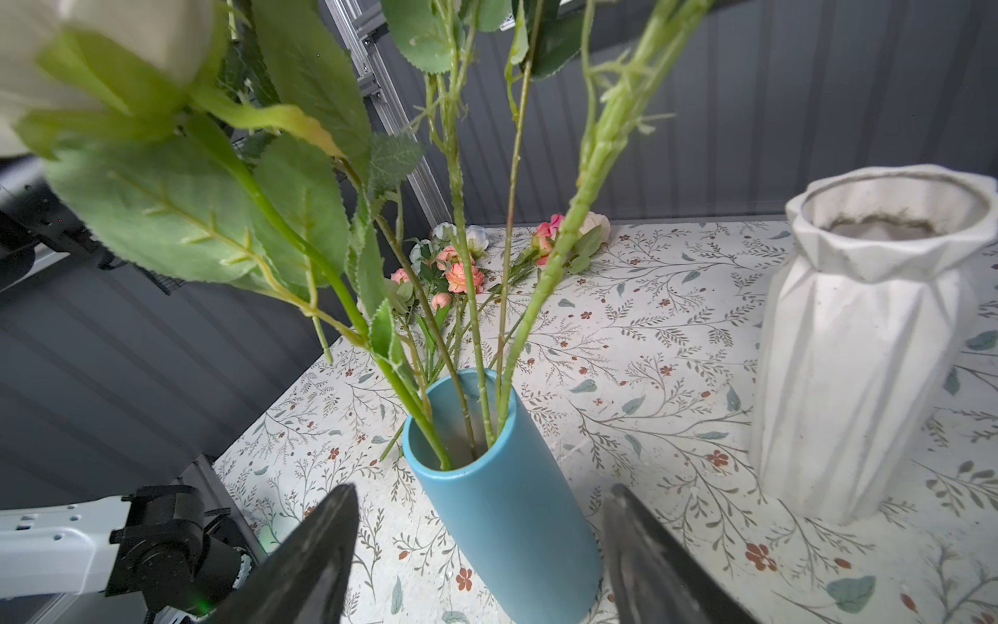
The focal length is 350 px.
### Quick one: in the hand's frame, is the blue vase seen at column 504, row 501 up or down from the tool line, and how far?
Down: 8.6 cm

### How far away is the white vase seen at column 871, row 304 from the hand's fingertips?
Approx. 20.7 cm

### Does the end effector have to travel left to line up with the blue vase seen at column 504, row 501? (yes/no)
No

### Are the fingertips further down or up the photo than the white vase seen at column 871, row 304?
Down

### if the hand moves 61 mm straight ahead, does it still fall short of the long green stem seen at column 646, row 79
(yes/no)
No

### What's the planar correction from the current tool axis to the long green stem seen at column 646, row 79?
Right: 4.3 cm, up: 9.5 cm

